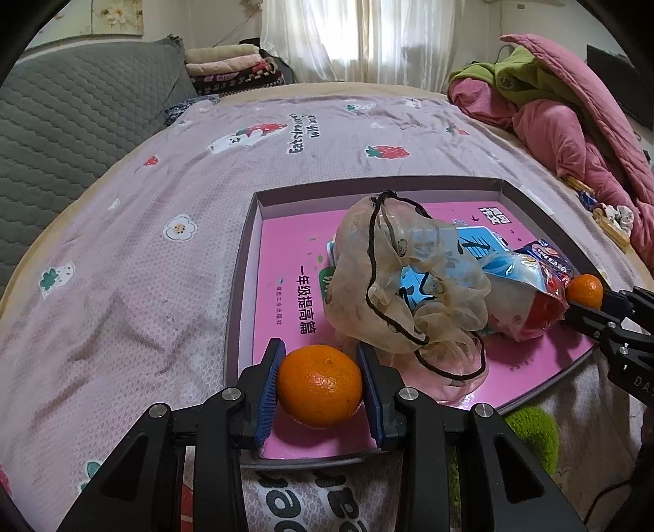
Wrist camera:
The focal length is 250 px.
depth diff pixel <404, 102> - pixel <354, 286>:
0.514 metres
est. distance pixel <300, 326> to pixel <132, 246>:
0.208 metres
range offset pixel <359, 79> behind pixel <396, 421>:
1.894 metres
Euclidean distance pixel <404, 102> to pixel <354, 286>:
0.802 metres
pixel <300, 326> depth from viewpoint:
0.156 metres
